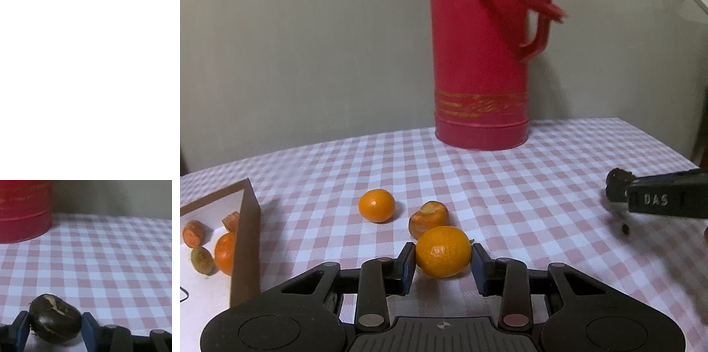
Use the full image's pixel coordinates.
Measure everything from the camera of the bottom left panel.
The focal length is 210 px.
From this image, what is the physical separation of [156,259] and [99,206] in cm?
19.4

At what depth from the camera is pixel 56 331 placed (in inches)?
5.20

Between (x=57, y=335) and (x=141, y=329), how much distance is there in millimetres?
96

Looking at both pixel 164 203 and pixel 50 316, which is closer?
pixel 50 316

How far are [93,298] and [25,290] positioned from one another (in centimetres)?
7.1

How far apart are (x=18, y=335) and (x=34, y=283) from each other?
135 mm

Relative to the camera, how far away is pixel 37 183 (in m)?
0.281

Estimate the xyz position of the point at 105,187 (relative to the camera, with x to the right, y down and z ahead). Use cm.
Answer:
(4.1, -15.9, 42.2)

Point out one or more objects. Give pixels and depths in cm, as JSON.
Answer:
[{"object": "dark brown chestnut-like fruit", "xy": [55, 319], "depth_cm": 13.3}]

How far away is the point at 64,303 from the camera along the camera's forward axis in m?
0.144

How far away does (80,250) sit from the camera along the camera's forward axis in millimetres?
303

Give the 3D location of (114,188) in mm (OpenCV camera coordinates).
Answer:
(62, -158, 426)

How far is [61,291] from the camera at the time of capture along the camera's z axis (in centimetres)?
22.8

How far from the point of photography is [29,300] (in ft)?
0.687

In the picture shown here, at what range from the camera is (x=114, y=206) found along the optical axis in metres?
0.449

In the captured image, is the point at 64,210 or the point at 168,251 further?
the point at 64,210

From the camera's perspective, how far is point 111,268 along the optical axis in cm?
27.7

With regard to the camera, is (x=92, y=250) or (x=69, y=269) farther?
(x=92, y=250)
